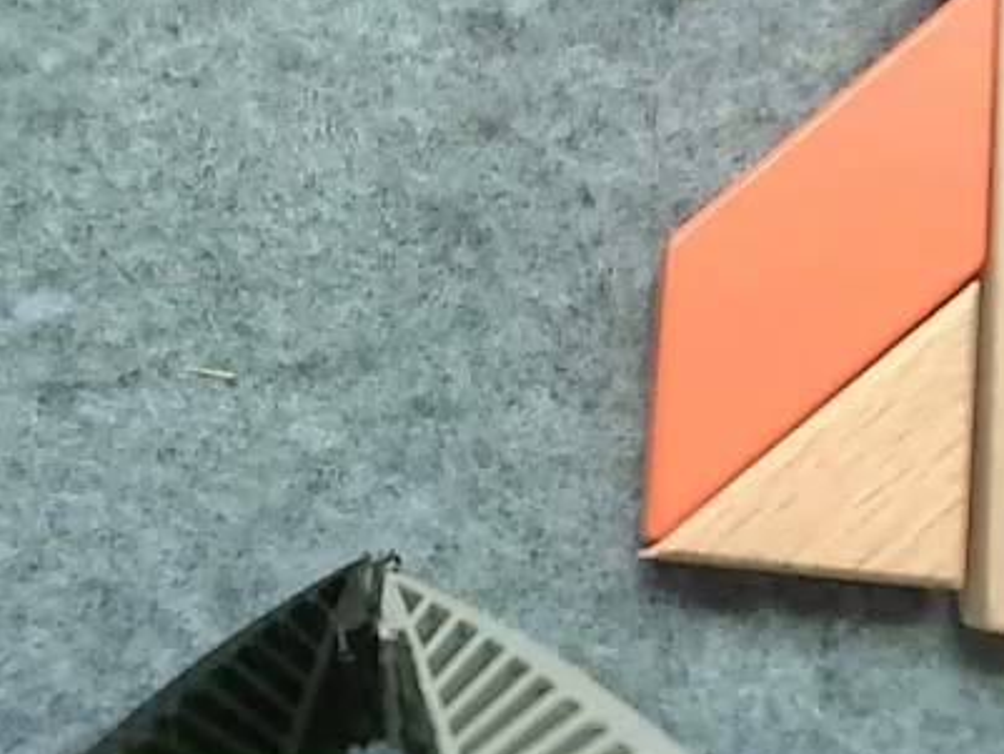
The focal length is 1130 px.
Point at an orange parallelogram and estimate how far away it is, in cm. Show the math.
Position in the image: (834, 246)
Edges: (749, 172), (892, 343)
Size in pixels = √((892 - 749)² + (343 - 172)²) = 223 px
Real size ≈ 2.4 cm
Depth = focal length · real size / size in pixels = 1130 · 2.4 / 223 = 12.2 cm
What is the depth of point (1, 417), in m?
0.140
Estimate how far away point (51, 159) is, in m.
0.142
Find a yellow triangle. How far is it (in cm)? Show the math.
Position in the image: (857, 497)
Edges: (808, 416), (947, 584)
Size in pixels = √((947 - 808)² + (584 - 416)²) = 218 px
Real size ≈ 2.3 cm
Depth = focal length · real size / size in pixels = 1130 · 2.3 / 218 = 11.9 cm
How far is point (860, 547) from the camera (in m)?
0.123
